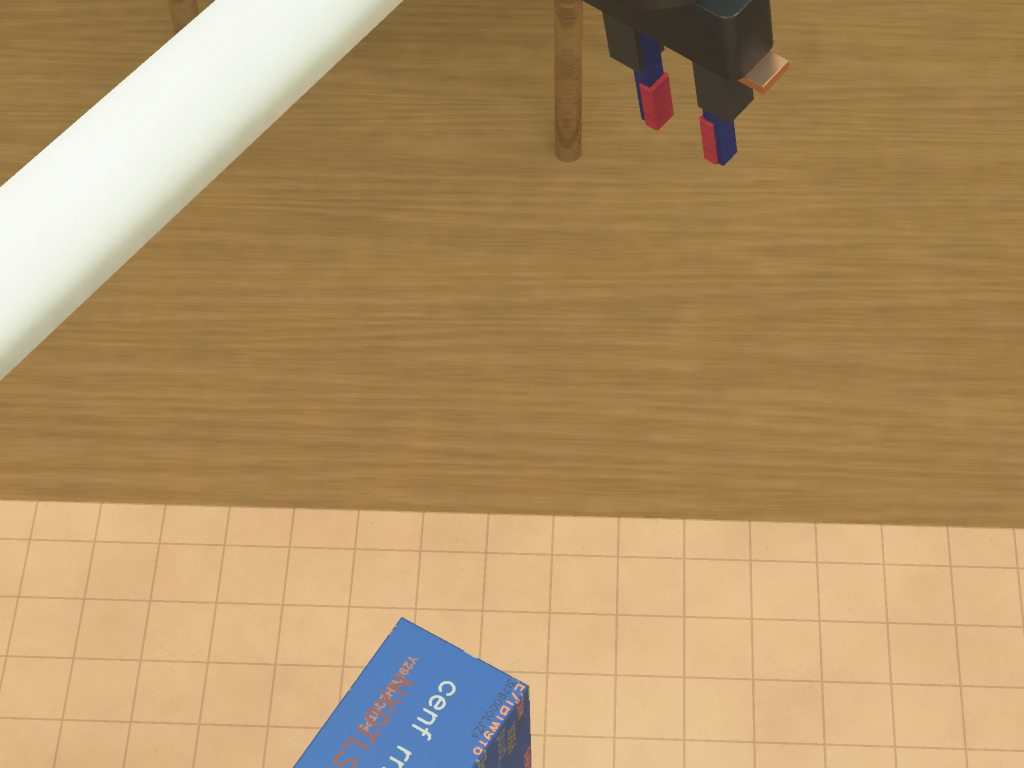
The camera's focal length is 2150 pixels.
Give me the depth of pixel (723, 96). In centimeters, please. Answer: about 100.9 cm
closer one? pixel (753, 117) / pixel (661, 118) Answer: pixel (661, 118)
In this picture, how far from the camera is pixel (790, 31)? In centimeters, please. Answer: about 231.9 cm
How far away from the viewer does pixel (628, 64) sit? In centimeters, please. Answer: about 105.1 cm
So how far away from us is pixel (547, 195) in this picture? In centimeters, please. Answer: about 219.4 cm
From pixel (723, 96), how far is pixel (547, 195)? In centimeters, please. Answer: about 118.8 cm
Depth to pixel (725, 130), please. In centimeters, please. Answer: about 104.9 cm
